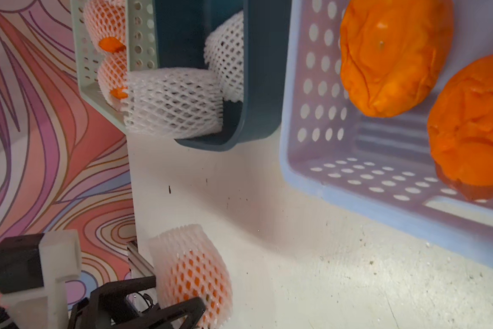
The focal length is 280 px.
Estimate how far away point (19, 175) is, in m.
0.582
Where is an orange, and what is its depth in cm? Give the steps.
Location: (398, 18)
Edges: (340, 39), (451, 39)
Apparent size = 451 - 340 = 111 px
Actual size ~ 6.4 cm
Distance = focal length * actual size / apparent size = 280 * 6.4 / 111 = 16.1 cm
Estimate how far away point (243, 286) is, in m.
0.408
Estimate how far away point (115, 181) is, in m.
0.705
